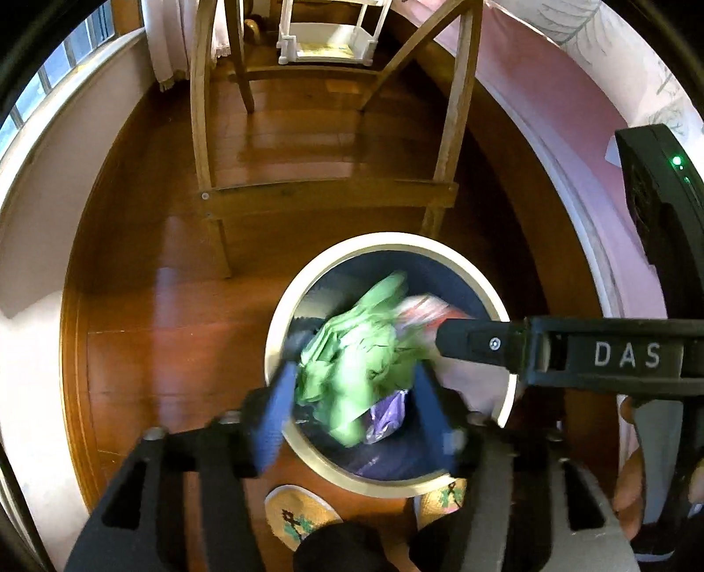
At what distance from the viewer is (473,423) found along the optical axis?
0.08 m

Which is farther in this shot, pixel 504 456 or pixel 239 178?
pixel 239 178

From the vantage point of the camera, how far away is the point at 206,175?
282 millimetres

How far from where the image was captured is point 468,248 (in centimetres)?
55.1

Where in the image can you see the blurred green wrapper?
[352, 374]

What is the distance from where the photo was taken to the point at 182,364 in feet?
1.20

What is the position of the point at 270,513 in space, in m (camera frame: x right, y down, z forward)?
(-0.124, 0.335, 0.307)

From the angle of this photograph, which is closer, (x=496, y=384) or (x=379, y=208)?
(x=496, y=384)

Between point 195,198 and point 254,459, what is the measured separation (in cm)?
33.0

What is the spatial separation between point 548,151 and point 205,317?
65.4 centimetres

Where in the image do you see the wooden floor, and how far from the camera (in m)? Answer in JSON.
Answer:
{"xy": [176, 308], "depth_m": 0.389}

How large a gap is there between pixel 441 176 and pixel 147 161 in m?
0.66

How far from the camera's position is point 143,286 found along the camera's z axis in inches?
15.12

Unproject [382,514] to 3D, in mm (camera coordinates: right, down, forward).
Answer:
(52, 367, 347)

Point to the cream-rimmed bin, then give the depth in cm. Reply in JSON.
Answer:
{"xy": [286, 308], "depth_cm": 18.6}

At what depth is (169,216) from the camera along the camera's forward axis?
1.422 feet

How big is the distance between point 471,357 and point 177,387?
1.413ft

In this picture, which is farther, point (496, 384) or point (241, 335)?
point (241, 335)

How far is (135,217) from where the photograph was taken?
1.361 feet

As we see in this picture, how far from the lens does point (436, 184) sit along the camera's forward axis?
37.9 cm
